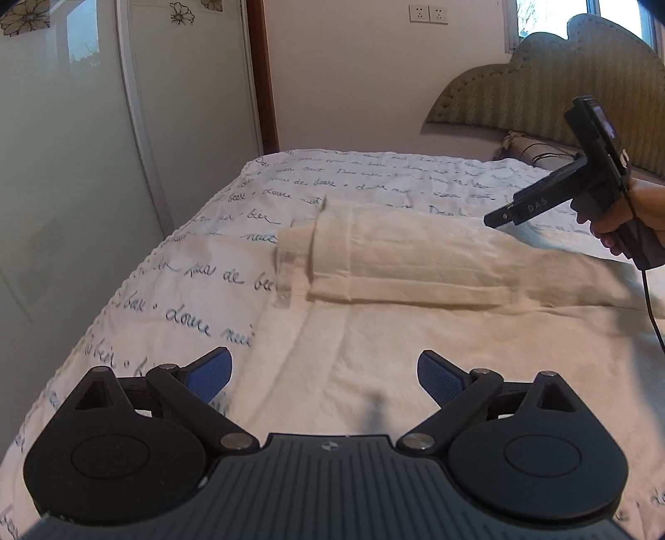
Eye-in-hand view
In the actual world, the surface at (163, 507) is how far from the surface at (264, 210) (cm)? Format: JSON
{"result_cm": 40}

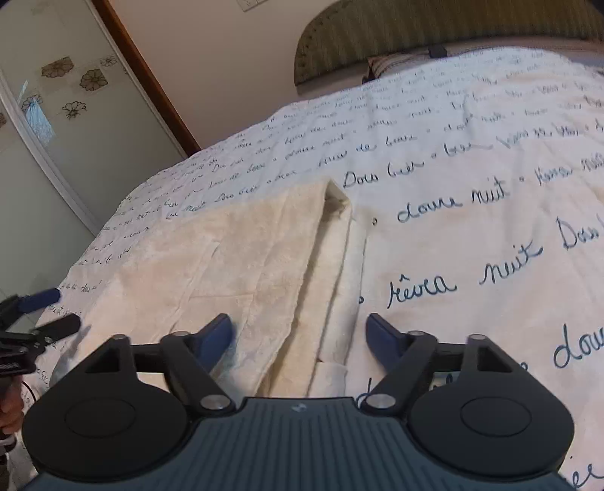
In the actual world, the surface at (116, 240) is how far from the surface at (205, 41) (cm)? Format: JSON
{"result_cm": 122}

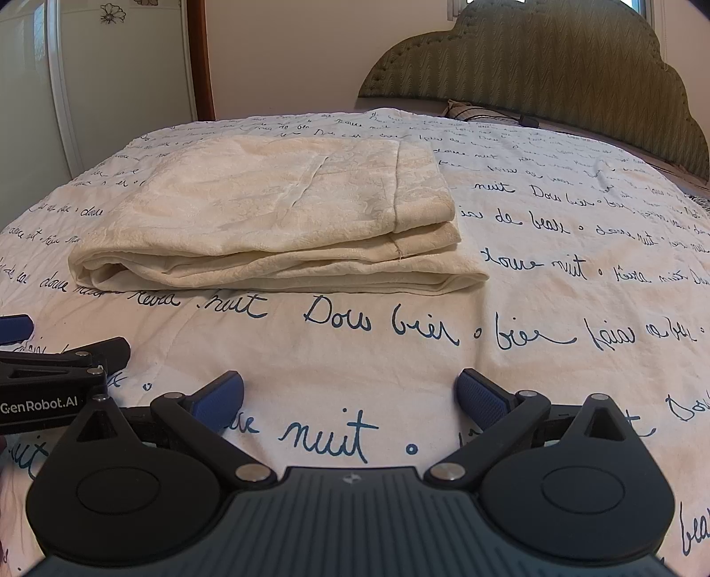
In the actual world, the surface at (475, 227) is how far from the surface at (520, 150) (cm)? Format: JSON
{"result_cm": 32}

